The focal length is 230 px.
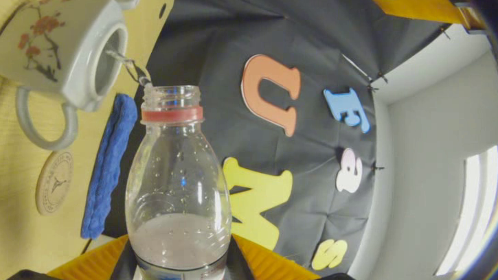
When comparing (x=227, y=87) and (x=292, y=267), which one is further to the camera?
(x=227, y=87)

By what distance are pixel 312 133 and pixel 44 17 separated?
1.005 meters

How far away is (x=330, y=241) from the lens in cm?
93.7

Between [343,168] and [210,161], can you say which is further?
[343,168]

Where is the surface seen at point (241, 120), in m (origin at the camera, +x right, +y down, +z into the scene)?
(-0.025, -0.078, 0.780)

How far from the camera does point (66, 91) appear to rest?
5.1cm

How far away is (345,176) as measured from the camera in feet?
3.455

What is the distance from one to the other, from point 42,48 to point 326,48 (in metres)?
1.355

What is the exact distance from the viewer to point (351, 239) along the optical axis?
3.373ft

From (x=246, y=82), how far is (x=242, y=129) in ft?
0.704

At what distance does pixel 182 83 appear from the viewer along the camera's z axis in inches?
26.89

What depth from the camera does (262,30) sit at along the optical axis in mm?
912

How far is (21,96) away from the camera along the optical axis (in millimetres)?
52

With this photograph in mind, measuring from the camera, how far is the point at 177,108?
0.329 ft

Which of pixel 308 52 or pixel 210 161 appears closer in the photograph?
pixel 210 161

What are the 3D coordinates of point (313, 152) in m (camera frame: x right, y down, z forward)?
(0.294, 0.059, 0.957)

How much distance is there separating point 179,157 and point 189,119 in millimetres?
21
